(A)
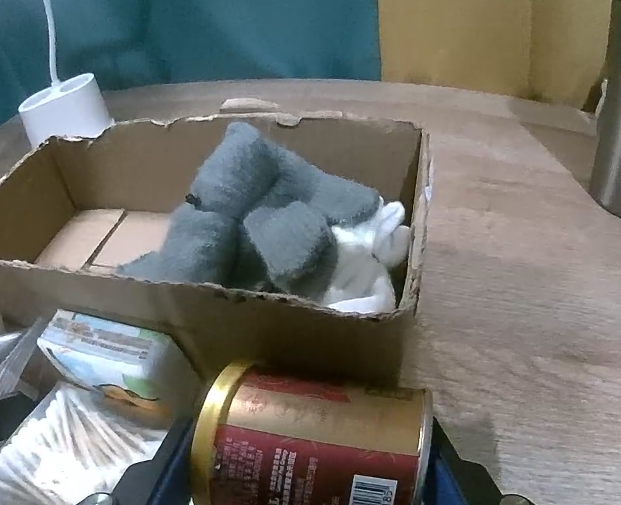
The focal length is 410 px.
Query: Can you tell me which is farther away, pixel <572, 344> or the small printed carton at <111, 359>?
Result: Pixel <572, 344>, by depth.
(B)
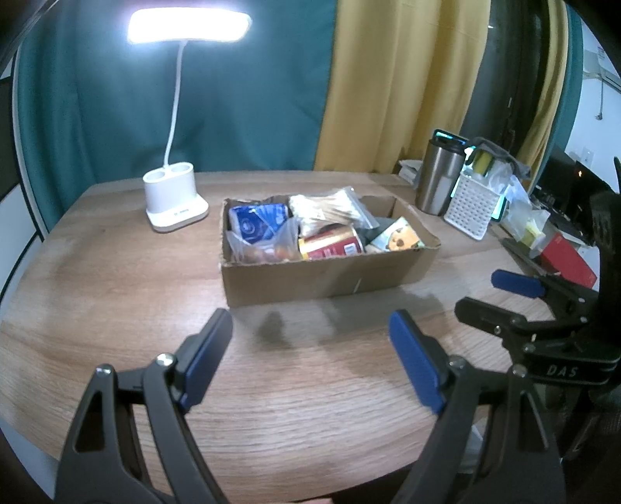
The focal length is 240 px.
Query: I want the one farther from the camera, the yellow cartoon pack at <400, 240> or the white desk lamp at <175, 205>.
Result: Farther: the white desk lamp
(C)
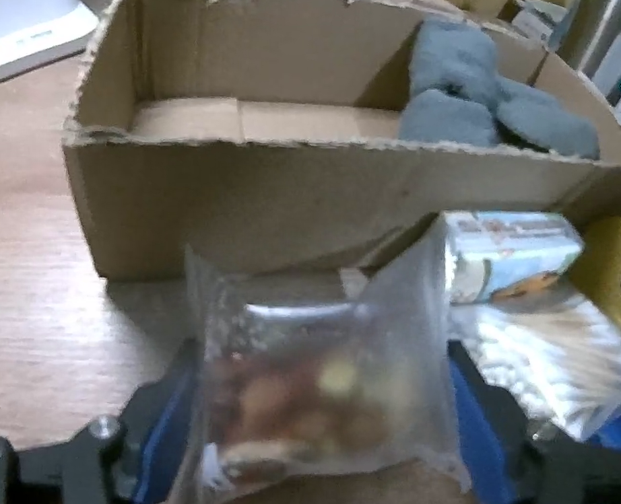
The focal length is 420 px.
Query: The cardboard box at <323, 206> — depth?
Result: It's roughly 12.0 cm from the lens.
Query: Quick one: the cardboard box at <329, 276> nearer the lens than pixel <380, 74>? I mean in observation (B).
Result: Yes
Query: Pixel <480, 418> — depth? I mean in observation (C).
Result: Maybe 8.0 cm.
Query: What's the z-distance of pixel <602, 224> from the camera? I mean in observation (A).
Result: It's about 23.3 cm away.
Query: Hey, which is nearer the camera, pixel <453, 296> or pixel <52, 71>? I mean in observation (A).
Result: That would be pixel <453, 296>.
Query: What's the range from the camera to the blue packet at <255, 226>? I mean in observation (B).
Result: Estimated at 28.6 cm.
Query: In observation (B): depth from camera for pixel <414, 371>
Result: It's 7.9 cm away.
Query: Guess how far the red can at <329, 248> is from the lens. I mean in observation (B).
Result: Estimated at 23.9 cm.
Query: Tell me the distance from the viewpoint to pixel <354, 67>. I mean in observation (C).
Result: It's roughly 20.8 cm from the lens.
